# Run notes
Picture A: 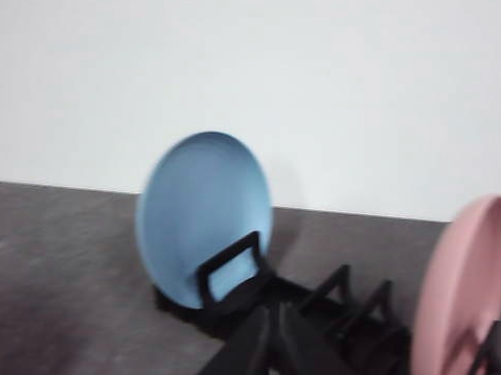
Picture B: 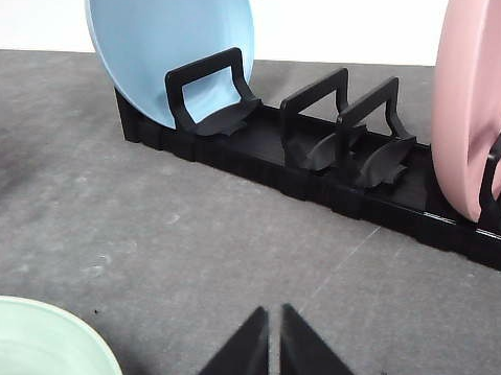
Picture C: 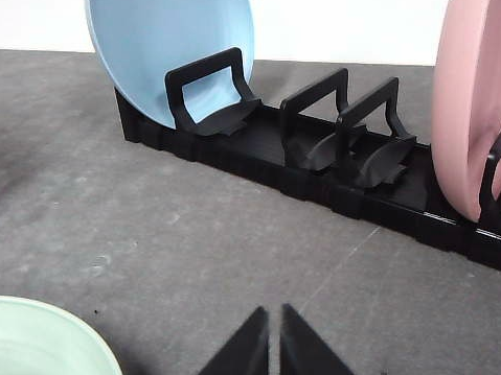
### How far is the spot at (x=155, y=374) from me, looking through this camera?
246 mm

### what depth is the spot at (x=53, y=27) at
765 mm

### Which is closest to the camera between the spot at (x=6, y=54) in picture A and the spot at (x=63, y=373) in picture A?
the spot at (x=63, y=373) in picture A

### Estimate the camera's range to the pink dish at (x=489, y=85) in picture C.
356 mm

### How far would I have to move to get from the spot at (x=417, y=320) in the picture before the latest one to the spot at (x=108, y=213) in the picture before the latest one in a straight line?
241 mm

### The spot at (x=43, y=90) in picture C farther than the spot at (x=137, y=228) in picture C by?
265 mm

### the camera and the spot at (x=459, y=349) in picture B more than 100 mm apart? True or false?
true

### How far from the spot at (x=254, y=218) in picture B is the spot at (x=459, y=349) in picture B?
171 mm

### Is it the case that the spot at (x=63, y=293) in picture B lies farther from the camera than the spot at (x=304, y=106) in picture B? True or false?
false

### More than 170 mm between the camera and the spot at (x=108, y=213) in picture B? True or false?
true

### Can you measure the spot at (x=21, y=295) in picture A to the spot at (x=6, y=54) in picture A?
432 mm

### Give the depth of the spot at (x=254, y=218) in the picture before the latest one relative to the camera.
363 mm

